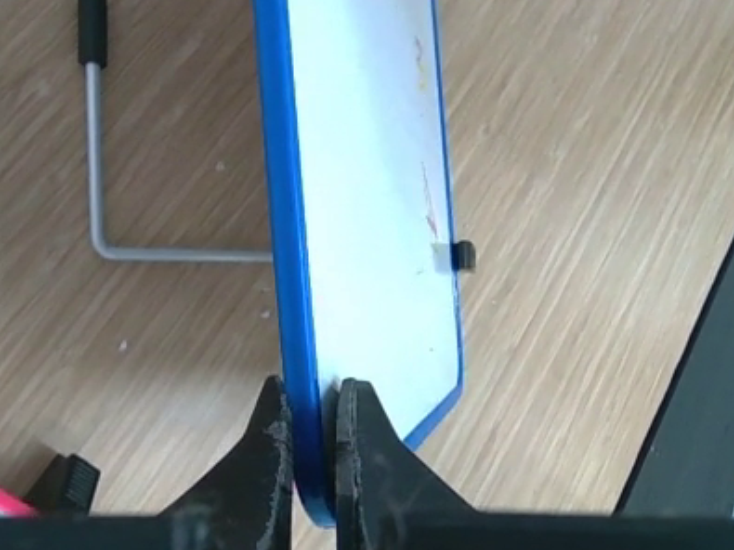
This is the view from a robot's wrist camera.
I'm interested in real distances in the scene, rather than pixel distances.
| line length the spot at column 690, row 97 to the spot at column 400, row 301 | 14.8 in |
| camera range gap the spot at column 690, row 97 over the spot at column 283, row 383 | 14.1 in |
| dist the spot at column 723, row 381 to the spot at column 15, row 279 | 17.9 in |
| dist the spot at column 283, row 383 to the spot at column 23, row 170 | 6.6 in |
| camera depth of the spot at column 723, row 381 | 19.9 in |
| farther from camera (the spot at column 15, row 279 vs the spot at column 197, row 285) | The spot at column 197, row 285 |
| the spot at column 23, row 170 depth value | 10.0 in |
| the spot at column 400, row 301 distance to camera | 8.1 in |
